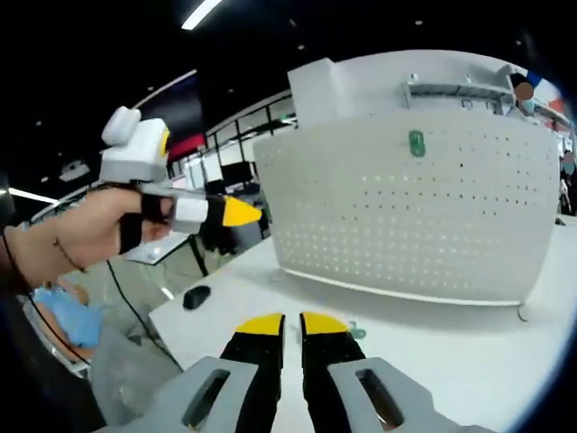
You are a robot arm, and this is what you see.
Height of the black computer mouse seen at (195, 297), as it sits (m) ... 0.03
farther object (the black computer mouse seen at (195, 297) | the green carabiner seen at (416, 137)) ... black computer mouse
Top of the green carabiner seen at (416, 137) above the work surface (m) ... 0.33
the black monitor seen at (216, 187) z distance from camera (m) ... 2.84
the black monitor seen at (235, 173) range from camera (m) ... 2.95
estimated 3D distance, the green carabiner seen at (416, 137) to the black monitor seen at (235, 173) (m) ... 3.01
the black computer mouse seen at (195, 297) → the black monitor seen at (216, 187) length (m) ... 2.68
